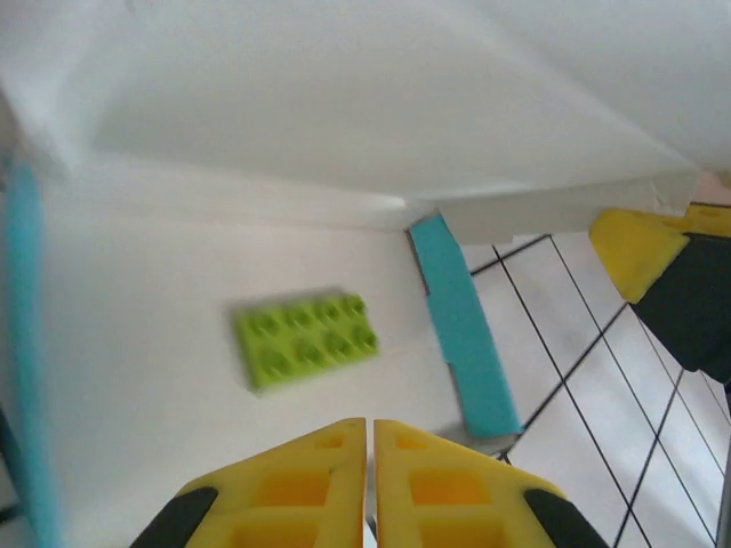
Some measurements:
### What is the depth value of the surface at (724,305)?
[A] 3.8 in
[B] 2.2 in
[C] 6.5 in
C

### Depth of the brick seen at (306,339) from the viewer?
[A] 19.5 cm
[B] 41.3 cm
A

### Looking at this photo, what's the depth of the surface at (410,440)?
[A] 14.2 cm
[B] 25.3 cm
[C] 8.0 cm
C

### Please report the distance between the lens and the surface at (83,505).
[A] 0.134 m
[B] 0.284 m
A

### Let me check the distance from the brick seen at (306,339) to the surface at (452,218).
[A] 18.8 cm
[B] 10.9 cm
B

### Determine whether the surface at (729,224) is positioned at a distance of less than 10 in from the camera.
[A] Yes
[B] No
A

